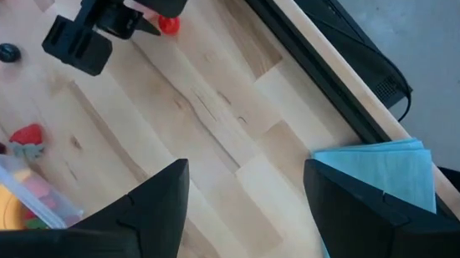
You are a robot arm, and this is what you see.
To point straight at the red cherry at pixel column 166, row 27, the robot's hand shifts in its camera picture up.
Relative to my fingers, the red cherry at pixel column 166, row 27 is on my left.
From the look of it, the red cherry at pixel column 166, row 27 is thirty-three centimetres from the camera.
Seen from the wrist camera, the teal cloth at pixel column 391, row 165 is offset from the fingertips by sixteen centimetres right.
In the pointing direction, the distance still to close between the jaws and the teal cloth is fifteen centimetres.
